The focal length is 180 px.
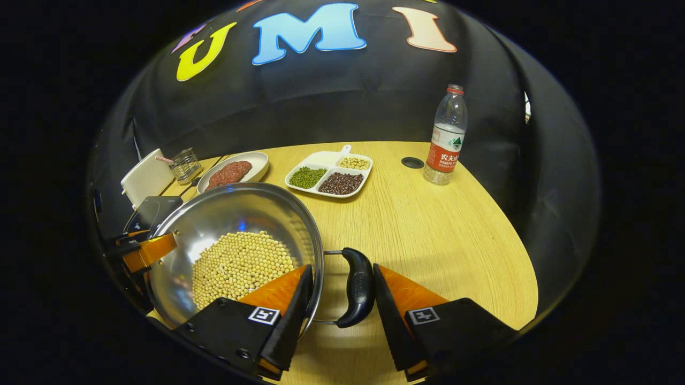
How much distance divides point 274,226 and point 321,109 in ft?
1.415

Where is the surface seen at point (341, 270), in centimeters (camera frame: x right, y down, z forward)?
(-0.3, 10.4, 19.6)

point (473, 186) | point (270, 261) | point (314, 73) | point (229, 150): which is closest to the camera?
point (270, 261)

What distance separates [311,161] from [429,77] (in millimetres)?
470

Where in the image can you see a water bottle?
[447,136]

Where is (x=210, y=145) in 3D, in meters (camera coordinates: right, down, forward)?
(-0.558, -0.245, 0.528)

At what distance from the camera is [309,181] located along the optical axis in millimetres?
339

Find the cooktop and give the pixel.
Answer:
(155,206)

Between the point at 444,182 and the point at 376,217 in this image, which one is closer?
the point at 376,217

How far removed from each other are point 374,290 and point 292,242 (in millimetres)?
121

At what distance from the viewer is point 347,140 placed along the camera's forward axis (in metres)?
0.536

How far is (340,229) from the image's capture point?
25.1cm

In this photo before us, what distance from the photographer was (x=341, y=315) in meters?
0.146

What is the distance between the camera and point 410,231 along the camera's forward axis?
0.235 metres

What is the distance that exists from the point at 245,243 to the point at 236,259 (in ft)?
0.099

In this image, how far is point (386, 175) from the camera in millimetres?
360

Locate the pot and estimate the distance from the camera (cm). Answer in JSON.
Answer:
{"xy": [241, 214], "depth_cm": 22.6}

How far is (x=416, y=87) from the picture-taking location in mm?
392

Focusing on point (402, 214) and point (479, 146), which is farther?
point (479, 146)

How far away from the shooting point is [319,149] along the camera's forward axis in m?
0.484
